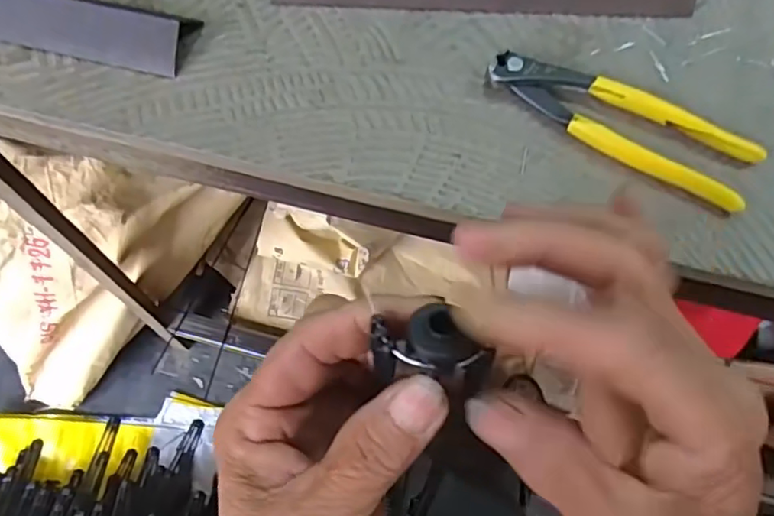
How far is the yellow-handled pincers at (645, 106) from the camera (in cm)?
35.7
